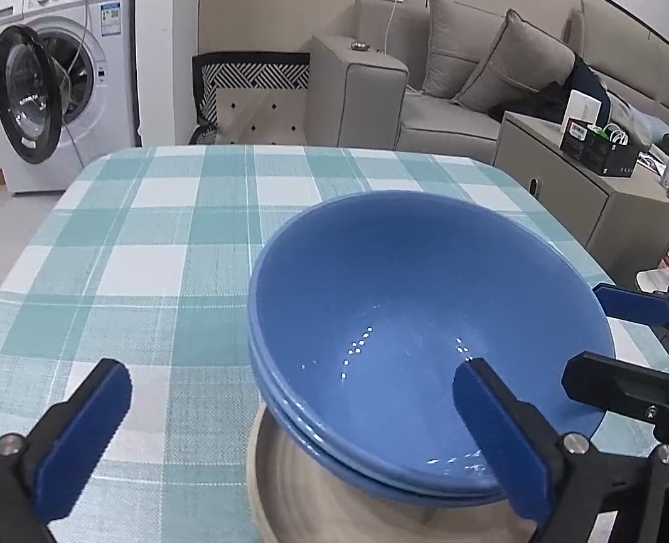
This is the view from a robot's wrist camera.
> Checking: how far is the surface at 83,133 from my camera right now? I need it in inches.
42.1
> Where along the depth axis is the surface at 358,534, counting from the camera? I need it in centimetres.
16.9
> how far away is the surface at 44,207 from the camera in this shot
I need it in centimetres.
111.9
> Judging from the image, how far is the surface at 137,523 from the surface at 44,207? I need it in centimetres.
141.2
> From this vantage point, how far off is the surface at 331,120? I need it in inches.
45.6
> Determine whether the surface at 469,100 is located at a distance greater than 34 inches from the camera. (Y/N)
Y
